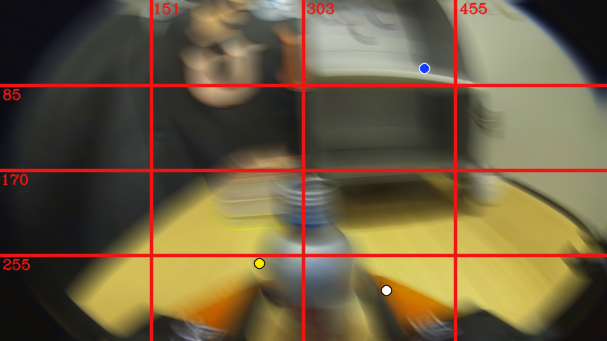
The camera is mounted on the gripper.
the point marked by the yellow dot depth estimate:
0.330 m.
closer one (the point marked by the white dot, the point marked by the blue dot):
The point marked by the white dot.
